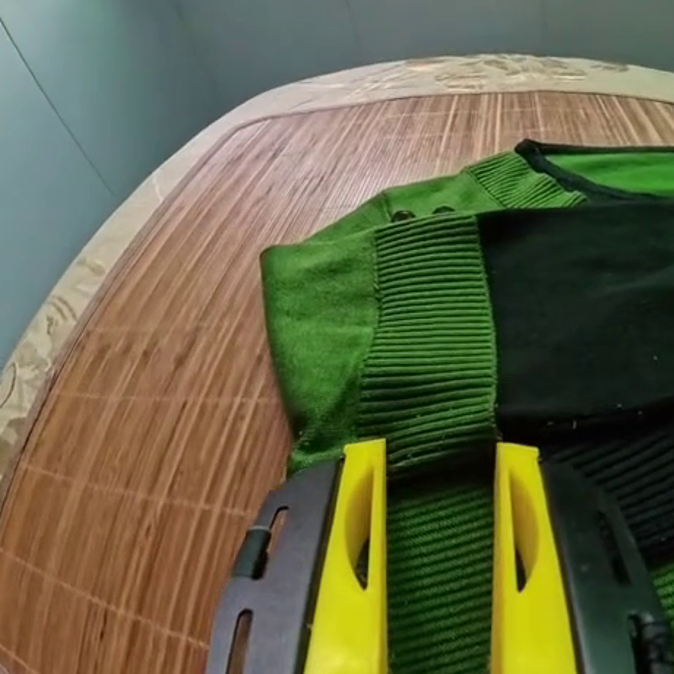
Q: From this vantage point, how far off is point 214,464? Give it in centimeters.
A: 20.0 cm.
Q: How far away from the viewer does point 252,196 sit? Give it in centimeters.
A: 37.5 cm.
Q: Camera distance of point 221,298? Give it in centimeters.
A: 28.7 cm.
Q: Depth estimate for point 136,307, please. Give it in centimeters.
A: 32.5 cm.
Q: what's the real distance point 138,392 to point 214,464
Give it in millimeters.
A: 94 mm.
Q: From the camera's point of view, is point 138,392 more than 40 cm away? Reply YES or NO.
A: NO.
